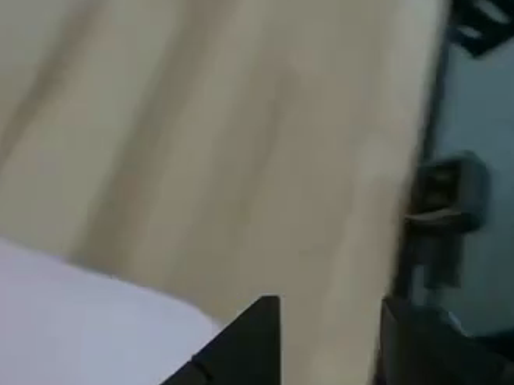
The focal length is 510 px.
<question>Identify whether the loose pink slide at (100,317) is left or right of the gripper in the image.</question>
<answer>left</answer>
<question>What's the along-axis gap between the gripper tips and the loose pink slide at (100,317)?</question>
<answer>8.5 cm</answer>
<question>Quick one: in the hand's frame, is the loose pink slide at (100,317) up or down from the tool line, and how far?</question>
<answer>4.6 cm down</answer>
